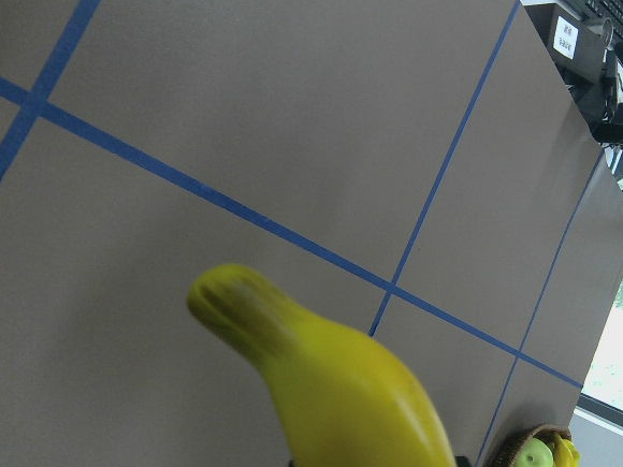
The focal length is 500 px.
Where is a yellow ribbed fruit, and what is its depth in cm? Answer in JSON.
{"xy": [355, 410], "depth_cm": 11.0}
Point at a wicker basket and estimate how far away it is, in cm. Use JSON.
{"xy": [517, 443], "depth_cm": 86.4}
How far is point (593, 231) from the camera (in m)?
0.977
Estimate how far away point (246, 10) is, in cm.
37.9
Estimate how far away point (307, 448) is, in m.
0.114
